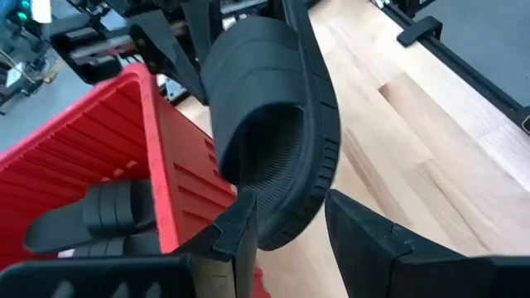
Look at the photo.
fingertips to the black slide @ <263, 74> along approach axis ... 55 mm
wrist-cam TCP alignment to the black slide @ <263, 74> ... left 12 mm, up 45 mm
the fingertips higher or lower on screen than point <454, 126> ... lower
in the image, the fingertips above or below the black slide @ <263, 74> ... below
